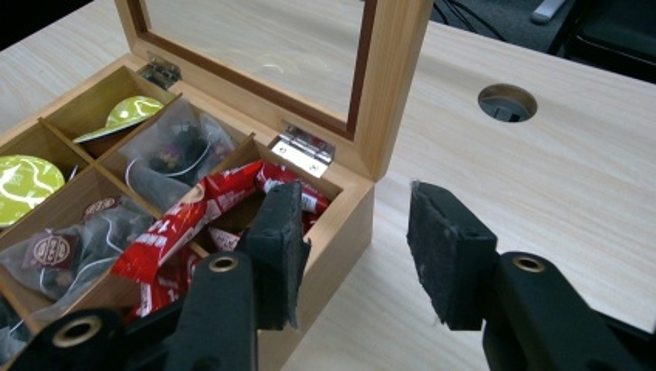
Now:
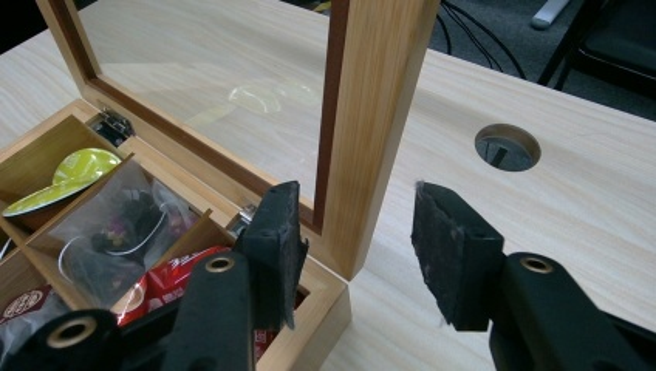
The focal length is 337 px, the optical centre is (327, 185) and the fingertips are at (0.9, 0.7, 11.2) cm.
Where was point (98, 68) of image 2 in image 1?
[149, 23]
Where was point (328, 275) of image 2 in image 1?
[358, 178]
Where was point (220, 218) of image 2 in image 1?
[263, 139]
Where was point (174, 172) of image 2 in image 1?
[219, 106]
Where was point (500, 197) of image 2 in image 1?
[501, 143]
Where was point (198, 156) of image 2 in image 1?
[242, 88]
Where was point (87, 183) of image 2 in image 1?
[141, 118]
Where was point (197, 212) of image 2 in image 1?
[241, 137]
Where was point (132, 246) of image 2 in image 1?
[184, 168]
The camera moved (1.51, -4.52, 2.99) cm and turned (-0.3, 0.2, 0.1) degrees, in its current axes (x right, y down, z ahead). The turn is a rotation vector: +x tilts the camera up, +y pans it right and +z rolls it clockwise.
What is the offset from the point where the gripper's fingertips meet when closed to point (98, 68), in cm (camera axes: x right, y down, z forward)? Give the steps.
Same point in image 1: (149, 23)
Lens distortion: small
Corrected for the turn = (149, 23) rotated by (0.3, -0.2, -0.1) degrees = (147, 21)
Parallax in x = 147 - 98 = 49 px
Pixels from centre = 147 - 327 = -180 px
Depth = (focal length * move right - pixels from centre * move ahead) / parallax = (337 * 1.51 - (-180) * 2.99) / 49 = (508.87 - (-538.2)) / 49 = 1047.07 / 49 = 21.4 cm
Right of the camera: about -14.7 cm
Down from the camera: about -7.5 cm
Offset = (right, down, depth) - fingertips = (-14.7, -7.5, 21.4) - (0.9, 0.7, 11.2) = (-15.6, -8.2, 10.2) cm
Would the fingertips close on that exact spot? no
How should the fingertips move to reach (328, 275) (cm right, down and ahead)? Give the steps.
Same point in image 1: (358, 178)
Lens distortion: small
Corrected for the turn = (358, 178) rotated by (0.3, -0.2, -0.1) degrees = (357, 176)
Parallax in y = 176 - 275 = -99 px
Pixels from centre = 176 - 185 = -9 px
Depth = (focal length * move down - pixels from centre * move ahead) / parallax = (337 * (-4.52) - (-9) * 2.99) / (-99) = (-1523.24 - (-26.91)) / (-99) = -1496.33 / (-99) = 15.1 cm
Right of the camera = (x - centre x) * depth / focal length = (328 - 327) * 15.1 / 337 = 0.0 cm
Down from the camera = (y - centre y) * depth / focal length = (275 - 185) * 15.1 / 337 = 4.0 cm
Offset = (right, down, depth) - fingertips = (0.0, 4.0, 15.1) - (0.9, 0.7, 11.2) = (-0.9, 3.3, 3.9) cm
Would the fingertips close on that exact spot? no
